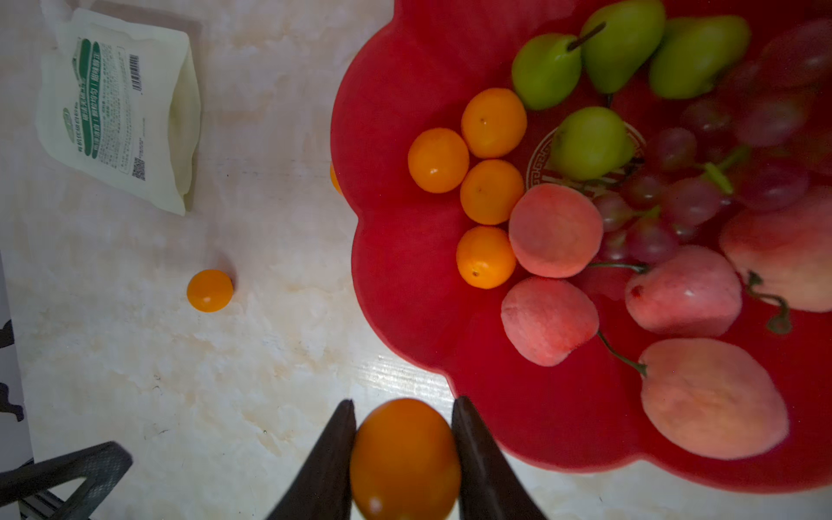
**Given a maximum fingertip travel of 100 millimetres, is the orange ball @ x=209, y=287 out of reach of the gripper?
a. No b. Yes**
b. Yes

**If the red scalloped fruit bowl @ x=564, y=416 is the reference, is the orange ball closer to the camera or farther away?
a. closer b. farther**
b. farther

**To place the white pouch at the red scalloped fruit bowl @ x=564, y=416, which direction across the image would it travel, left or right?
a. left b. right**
b. right

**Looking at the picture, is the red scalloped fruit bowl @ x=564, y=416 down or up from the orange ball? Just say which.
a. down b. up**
a. down

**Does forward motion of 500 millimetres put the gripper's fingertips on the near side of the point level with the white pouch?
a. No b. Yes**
a. No

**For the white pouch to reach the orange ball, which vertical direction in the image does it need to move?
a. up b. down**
b. down

